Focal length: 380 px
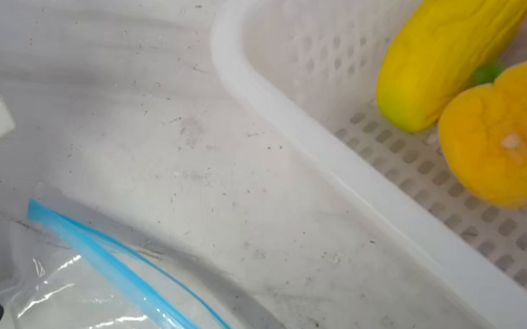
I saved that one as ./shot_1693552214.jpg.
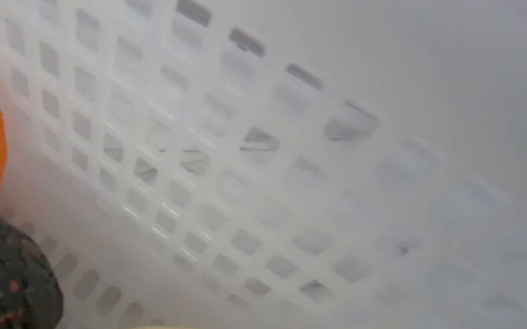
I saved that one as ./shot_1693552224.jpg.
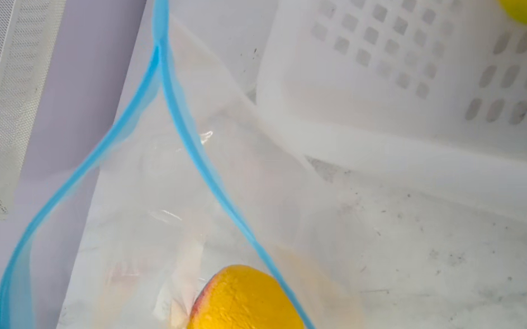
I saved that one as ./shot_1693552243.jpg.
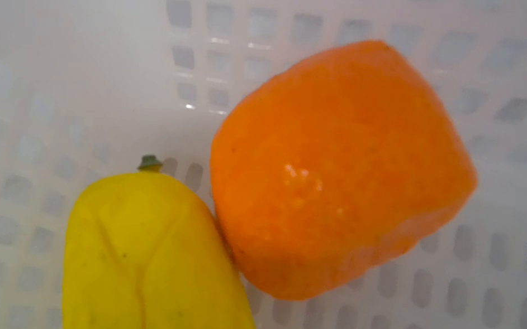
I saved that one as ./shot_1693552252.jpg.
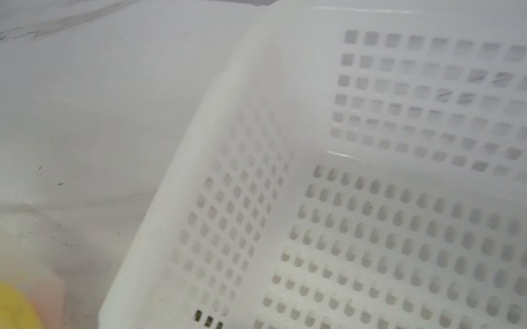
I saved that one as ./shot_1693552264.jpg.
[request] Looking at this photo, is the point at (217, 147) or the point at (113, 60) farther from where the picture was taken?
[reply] point at (113, 60)
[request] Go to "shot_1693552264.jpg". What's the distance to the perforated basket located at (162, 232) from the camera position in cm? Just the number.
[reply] 18.1
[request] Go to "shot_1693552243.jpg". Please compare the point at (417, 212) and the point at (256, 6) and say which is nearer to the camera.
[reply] point at (417, 212)
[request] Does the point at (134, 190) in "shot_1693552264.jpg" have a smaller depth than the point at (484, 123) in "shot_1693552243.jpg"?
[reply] no
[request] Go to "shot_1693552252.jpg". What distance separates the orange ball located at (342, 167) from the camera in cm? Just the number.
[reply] 7.7
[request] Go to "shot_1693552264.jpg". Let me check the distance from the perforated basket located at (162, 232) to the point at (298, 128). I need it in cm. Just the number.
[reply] 13.2
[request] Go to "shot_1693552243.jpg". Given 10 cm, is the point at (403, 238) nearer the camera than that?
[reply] no
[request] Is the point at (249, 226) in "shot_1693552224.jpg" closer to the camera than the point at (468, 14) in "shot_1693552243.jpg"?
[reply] yes
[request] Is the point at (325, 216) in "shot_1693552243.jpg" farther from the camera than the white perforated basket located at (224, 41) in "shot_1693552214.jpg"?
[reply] yes
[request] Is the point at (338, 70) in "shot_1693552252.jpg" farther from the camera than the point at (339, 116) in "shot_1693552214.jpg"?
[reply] no
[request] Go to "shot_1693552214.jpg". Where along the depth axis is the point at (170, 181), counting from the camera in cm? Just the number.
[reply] 25.2
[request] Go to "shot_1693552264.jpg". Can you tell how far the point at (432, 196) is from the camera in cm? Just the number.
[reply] 28.2
